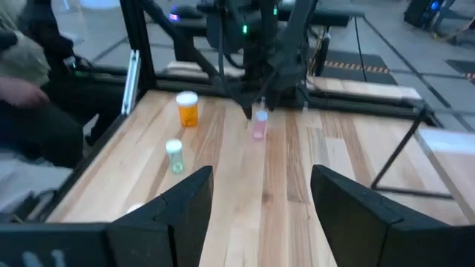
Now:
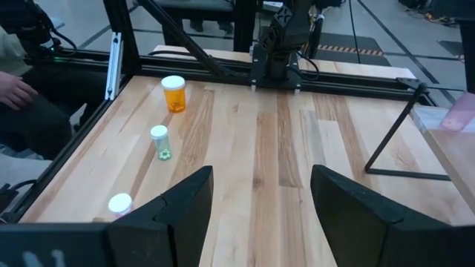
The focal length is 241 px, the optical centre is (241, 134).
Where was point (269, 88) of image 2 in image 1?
[277, 106]
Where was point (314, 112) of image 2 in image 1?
[321, 130]
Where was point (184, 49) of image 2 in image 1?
[196, 65]
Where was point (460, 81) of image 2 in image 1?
[468, 100]
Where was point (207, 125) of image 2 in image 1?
[218, 140]
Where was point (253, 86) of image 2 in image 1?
[262, 103]
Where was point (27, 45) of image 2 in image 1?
[51, 61]
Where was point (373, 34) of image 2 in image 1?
[379, 52]
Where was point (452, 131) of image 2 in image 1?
[454, 151]
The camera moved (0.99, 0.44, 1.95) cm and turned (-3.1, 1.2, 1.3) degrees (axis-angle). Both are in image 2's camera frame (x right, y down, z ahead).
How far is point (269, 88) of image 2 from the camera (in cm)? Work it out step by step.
Same point in image 1: (277, 106)
Lens distortion: small
With the camera's turn undone = (277, 106) rotated by (3.1, -1.2, -1.3) degrees = (271, 92)
Disparity in y = 92 − 88 = 4 px, too small to triangulate
Estimated depth ≈ 60.4 cm
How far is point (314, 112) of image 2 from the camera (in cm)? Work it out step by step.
Same point in image 1: (321, 130)
Lens distortion: small
With the camera's turn undone = (321, 130) rotated by (3.1, -1.2, -1.3) degrees = (315, 115)
Disparity in y = 115 − 112 = 3 px, too small to triangulate
Estimated depth ≈ 54.5 cm
